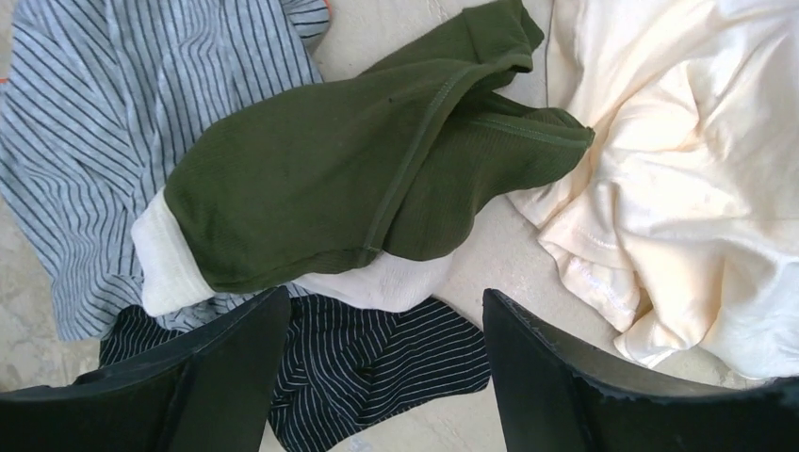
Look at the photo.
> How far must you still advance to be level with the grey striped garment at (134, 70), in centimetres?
13.8
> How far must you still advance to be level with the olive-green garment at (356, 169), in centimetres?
6.8
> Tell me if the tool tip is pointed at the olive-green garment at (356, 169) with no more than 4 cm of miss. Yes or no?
Yes
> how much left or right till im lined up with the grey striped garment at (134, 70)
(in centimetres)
14.7 left
